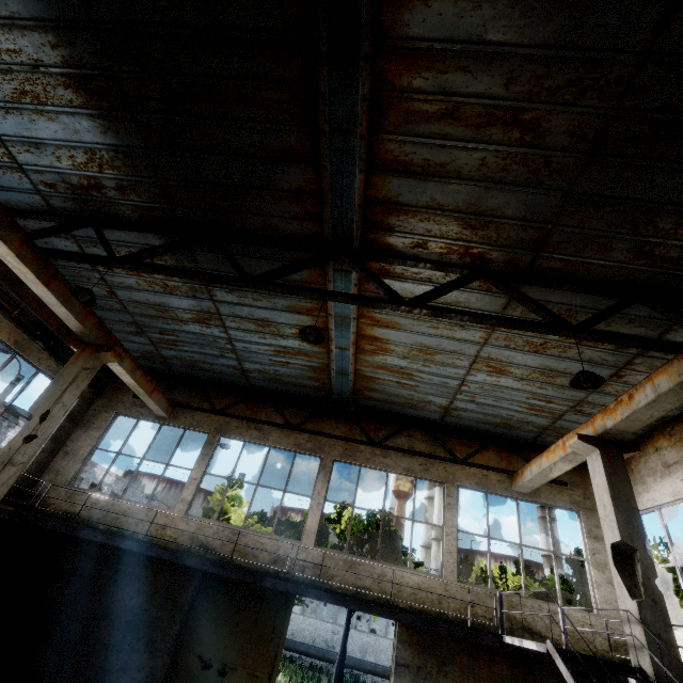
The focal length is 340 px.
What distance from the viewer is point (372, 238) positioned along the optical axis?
22.4 feet

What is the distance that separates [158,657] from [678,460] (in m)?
14.0

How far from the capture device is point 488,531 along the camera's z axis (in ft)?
33.7

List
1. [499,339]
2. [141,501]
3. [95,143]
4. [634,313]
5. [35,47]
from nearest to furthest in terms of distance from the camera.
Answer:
1. [35,47]
2. [95,143]
3. [634,313]
4. [499,339]
5. [141,501]

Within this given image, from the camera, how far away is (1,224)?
6207 mm

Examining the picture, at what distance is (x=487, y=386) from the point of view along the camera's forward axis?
9875 millimetres

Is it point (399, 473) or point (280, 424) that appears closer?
point (399, 473)

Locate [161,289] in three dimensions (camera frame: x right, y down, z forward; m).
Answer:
(-4.95, -1.42, 9.40)

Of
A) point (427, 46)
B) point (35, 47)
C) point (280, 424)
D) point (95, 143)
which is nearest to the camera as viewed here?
point (427, 46)

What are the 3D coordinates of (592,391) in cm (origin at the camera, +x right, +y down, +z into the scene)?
(658, 130, 895)

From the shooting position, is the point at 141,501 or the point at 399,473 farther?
the point at 141,501

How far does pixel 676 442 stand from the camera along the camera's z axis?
347 inches

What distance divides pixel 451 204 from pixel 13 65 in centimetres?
750

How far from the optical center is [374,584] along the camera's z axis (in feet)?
30.9

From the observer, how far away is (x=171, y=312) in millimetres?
10172

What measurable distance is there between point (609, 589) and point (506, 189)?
11.1 m

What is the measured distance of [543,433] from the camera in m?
11.2

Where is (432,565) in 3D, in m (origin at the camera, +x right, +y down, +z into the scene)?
(10.31, 25.27, 38.59)

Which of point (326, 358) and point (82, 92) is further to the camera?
point (326, 358)

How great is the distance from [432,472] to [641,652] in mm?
6134

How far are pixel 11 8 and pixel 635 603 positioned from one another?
43.5 feet

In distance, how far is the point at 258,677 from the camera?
8.54 metres

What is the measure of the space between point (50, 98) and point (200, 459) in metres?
9.89
